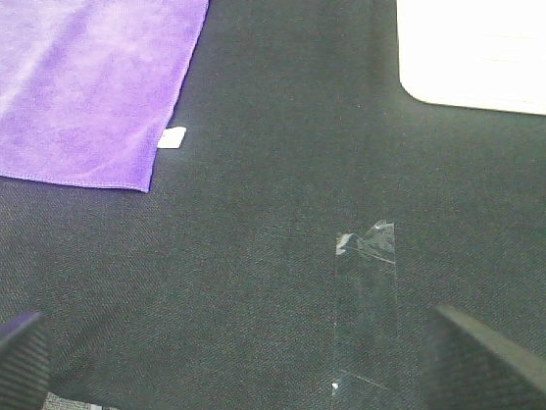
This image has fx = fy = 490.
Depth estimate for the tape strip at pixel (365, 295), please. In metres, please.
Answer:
0.36
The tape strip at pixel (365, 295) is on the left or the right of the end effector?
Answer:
right
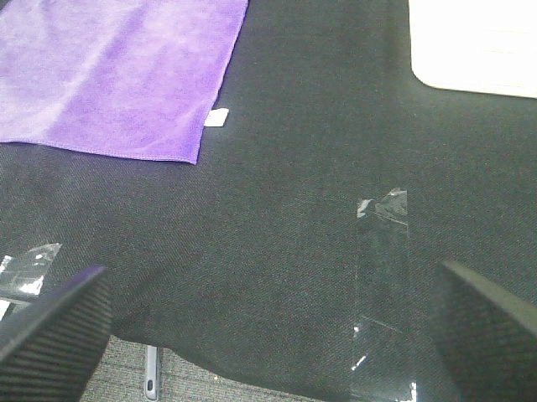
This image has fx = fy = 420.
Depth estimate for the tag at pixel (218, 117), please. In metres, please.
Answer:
0.44
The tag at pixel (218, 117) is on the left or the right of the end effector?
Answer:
left
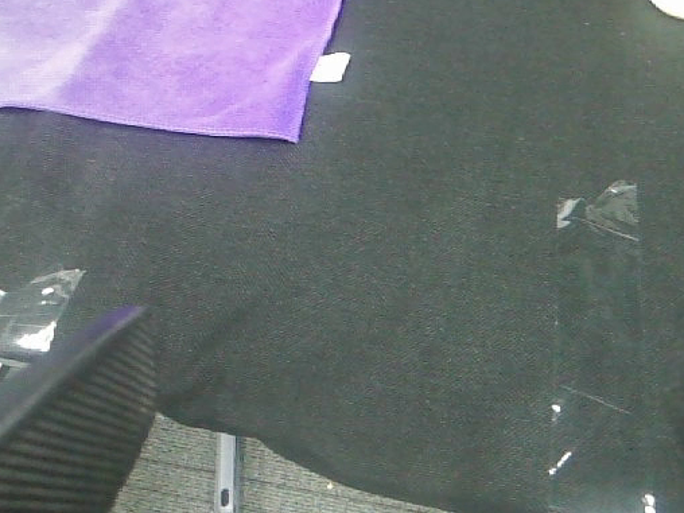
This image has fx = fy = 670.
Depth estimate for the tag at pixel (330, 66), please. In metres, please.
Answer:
0.45
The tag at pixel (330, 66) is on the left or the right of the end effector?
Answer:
left
